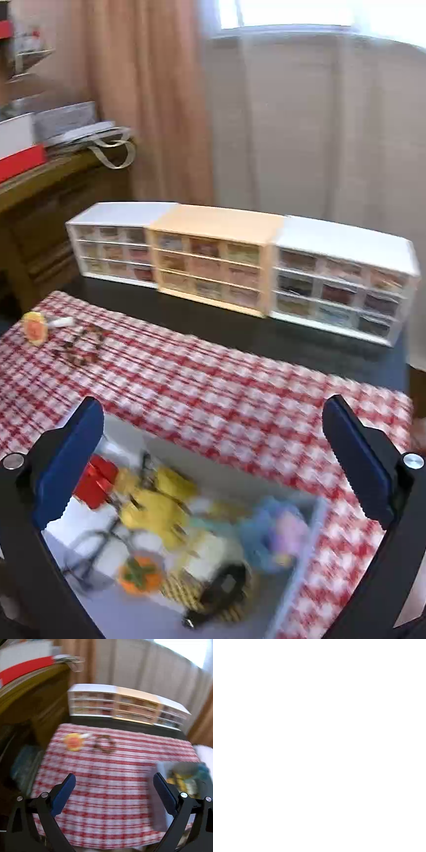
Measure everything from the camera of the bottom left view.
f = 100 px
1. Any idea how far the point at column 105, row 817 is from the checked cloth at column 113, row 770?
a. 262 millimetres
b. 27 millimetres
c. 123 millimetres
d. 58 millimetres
c.
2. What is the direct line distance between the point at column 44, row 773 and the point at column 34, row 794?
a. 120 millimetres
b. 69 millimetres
b.
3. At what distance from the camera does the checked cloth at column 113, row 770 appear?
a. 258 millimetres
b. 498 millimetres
a.
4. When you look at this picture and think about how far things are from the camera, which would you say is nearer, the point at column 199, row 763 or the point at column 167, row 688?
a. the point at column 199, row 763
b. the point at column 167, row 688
a.
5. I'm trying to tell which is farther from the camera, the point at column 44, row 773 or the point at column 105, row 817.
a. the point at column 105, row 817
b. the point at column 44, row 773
b.
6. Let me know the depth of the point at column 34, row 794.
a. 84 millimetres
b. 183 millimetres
b.
